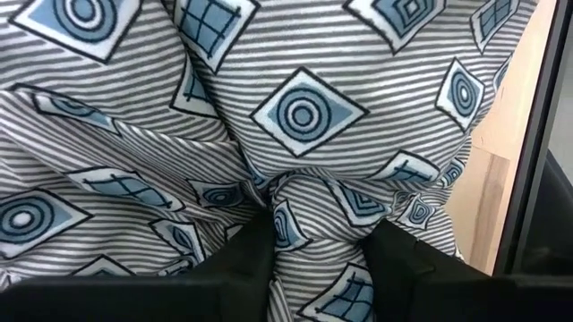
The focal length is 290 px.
Where along the depth axis is point (303,259), counting from the camera?
1: 44 mm 2: 77 mm
=> 2: 77 mm
Do you think point (502,259) or point (341,283) is closer to the camera?
1: point (341,283) 2: point (502,259)
=> 1: point (341,283)
what depth is point (366,210) at
1: 74 mm 2: 143 mm
=> 1: 74 mm
How far are point (341,283) and point (308,250) from each other?
=> 13 mm
How far away does point (544,230) sit from the point where this was shot?
1: 41 mm 2: 19 mm 3: 190 mm 4: 88 mm
=> 3: 190 mm
